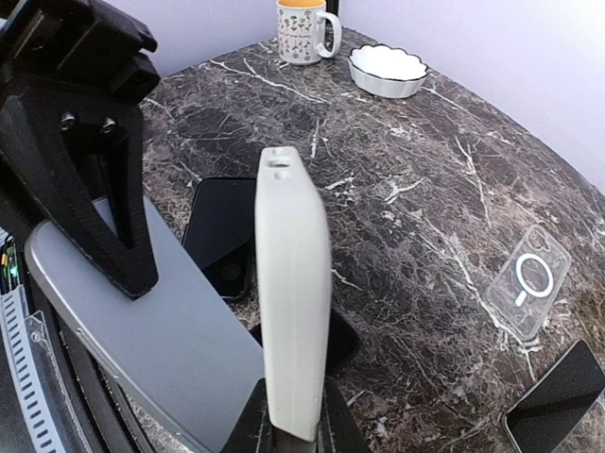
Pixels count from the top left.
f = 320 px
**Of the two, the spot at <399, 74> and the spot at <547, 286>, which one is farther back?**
The spot at <399, 74>

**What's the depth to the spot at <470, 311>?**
11.2 inches

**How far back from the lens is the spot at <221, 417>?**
3.8 inches

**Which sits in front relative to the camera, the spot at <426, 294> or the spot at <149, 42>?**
The spot at <149, 42>

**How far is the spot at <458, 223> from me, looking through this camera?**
13.7 inches

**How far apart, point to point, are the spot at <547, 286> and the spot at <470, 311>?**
4.5 inches

